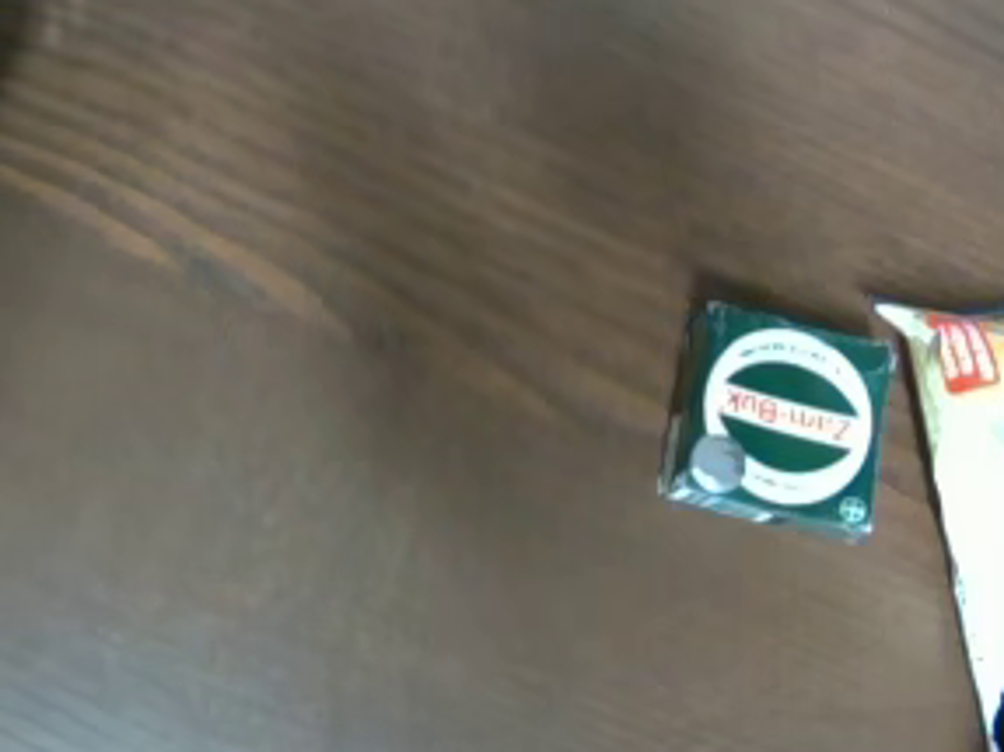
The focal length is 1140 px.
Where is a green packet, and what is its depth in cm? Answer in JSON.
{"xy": [778, 389], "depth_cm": 35.8}
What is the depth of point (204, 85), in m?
0.397
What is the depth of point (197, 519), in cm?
35.4
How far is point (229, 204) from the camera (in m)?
0.385
